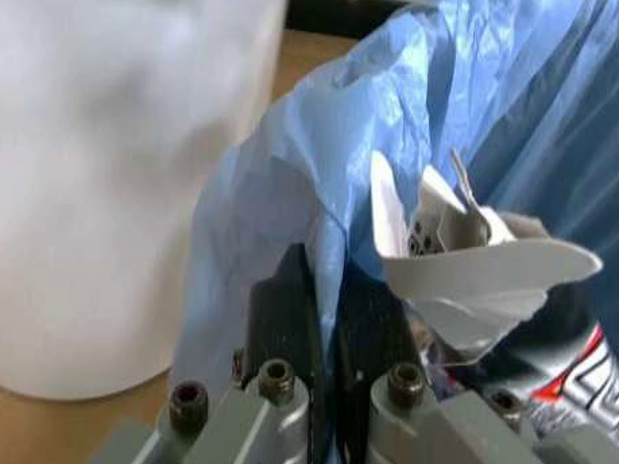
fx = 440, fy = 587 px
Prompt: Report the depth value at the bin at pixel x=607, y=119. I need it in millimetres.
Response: 184 mm.

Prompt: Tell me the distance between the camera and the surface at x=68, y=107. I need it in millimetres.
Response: About 211 mm.

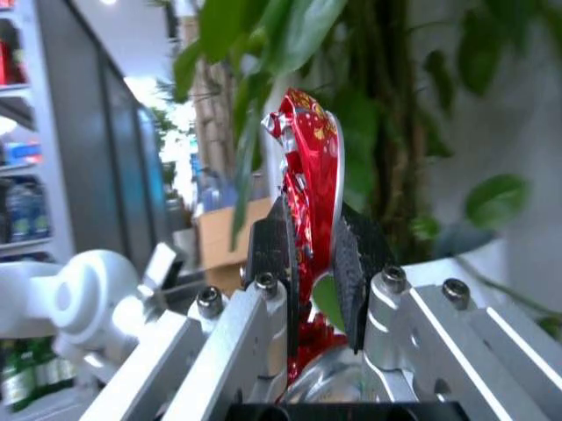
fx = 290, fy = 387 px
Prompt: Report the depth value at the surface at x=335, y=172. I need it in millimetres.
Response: 120 mm.

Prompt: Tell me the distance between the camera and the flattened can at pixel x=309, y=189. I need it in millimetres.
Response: About 118 mm.

